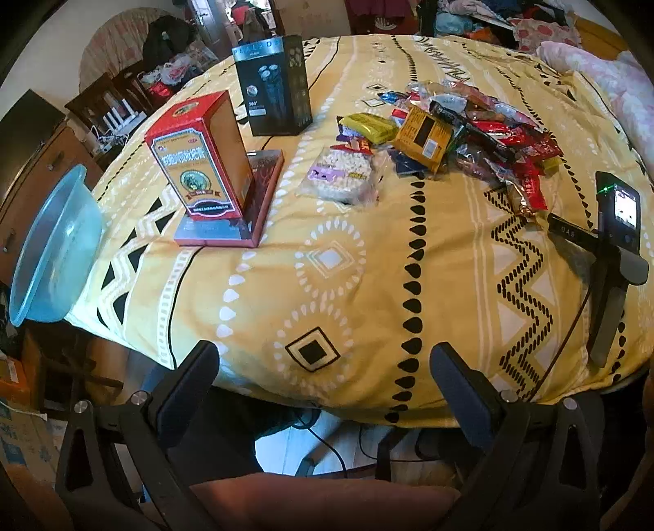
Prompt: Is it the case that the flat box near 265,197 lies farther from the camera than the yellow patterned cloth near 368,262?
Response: yes

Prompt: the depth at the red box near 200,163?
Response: Estimated at 0.213 m.

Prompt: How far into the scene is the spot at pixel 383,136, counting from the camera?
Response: 0.332 m.

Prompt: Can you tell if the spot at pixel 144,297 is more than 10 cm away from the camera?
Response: yes

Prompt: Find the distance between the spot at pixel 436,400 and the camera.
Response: 0.192 m.

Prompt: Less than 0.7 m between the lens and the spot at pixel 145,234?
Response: yes

